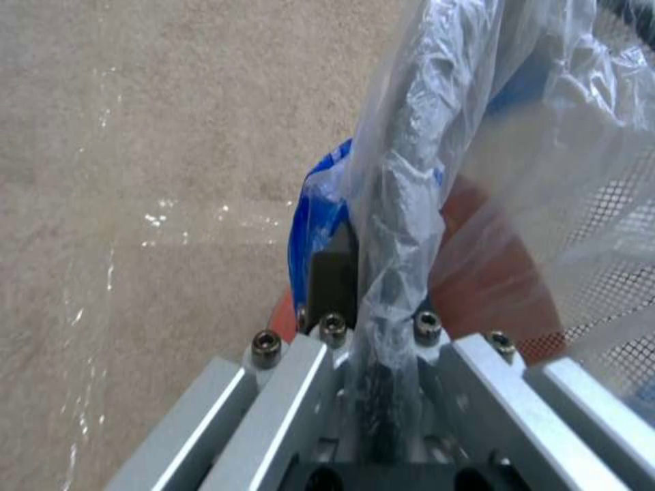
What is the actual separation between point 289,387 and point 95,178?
387 millimetres

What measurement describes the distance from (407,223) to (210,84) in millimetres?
419

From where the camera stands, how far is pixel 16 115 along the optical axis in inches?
14.19

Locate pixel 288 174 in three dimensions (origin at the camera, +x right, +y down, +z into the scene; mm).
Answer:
(-52, -69, 437)

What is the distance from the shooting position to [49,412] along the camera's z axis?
0.294m

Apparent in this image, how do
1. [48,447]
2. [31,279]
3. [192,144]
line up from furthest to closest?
1. [192,144]
2. [31,279]
3. [48,447]

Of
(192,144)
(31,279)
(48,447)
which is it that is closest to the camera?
(48,447)

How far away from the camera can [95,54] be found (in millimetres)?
408

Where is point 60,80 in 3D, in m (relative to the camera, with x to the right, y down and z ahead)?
(-0.313, -0.143, 0.386)

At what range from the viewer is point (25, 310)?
310 mm

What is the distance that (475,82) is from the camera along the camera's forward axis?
11.4 cm

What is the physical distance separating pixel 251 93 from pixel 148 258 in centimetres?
21.2

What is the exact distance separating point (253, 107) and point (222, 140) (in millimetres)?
60

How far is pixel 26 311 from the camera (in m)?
0.310

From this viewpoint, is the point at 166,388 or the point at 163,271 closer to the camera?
the point at 166,388

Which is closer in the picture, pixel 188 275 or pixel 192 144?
pixel 188 275

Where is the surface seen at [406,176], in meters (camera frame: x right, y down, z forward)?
(0.022, -0.015, 0.098)

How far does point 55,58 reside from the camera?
39.2 centimetres

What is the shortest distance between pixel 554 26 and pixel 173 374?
35.2 cm

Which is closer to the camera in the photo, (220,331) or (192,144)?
(220,331)

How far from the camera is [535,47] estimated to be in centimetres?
13.1

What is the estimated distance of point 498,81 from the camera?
136 millimetres

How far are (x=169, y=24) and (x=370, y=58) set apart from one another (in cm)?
29.9
